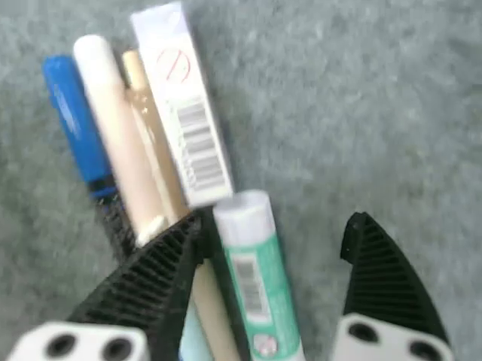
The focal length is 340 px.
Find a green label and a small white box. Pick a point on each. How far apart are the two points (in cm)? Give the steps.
Green label: pixel (248, 278), depth: about 11.3 cm
Small white box: pixel (184, 113), depth: about 9.9 cm
Gap in the image plane: about 5.5 cm
Depth gap = 11.3 - 9.9 = 1.4 cm
Straight-line distance = sqrt(gap in the image plane^2 + depth gap^2) = sqrt(5.5^2 + 1.4^2) = 5.7 cm
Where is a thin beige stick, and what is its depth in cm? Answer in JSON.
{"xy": [154, 165], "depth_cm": 11.0}
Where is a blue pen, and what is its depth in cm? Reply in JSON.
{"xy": [76, 120], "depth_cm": 10.8}
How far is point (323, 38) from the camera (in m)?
0.10
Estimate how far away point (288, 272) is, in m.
0.13
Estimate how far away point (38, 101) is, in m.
0.12
